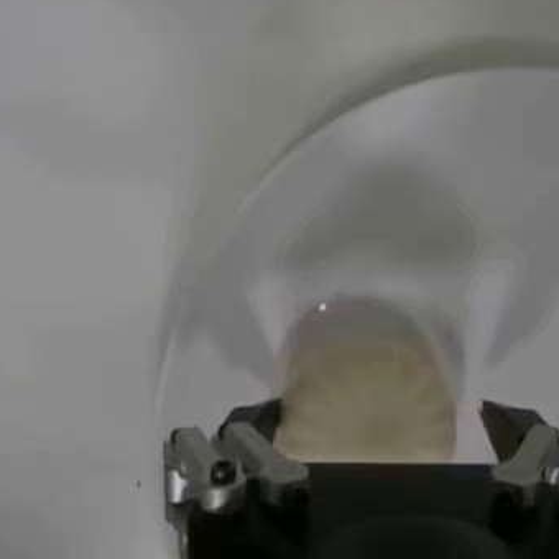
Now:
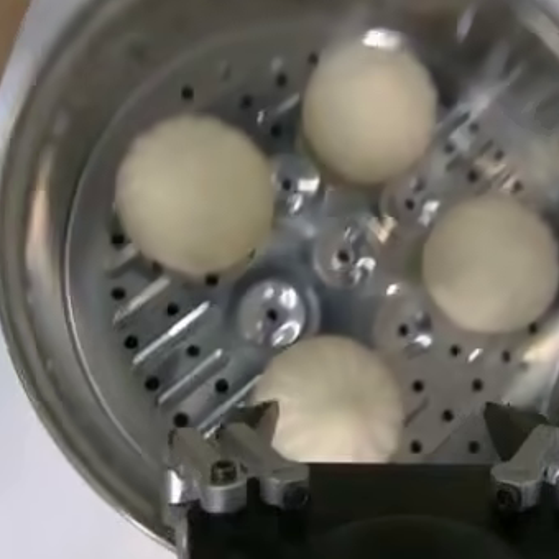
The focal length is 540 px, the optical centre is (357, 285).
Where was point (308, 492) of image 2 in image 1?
on the gripper
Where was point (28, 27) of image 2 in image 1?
out of view
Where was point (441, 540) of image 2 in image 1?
on the gripper
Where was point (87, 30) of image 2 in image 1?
out of view
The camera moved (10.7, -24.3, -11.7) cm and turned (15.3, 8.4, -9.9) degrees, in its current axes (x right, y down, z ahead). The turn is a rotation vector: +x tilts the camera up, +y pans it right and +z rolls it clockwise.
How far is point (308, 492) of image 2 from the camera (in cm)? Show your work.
Same point in image 1: it moves with the camera, so can't triangulate
Depth ≈ 14.8 cm
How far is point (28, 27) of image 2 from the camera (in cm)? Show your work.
Same point in image 1: out of view, so can't triangulate
Depth ≈ 43.6 cm
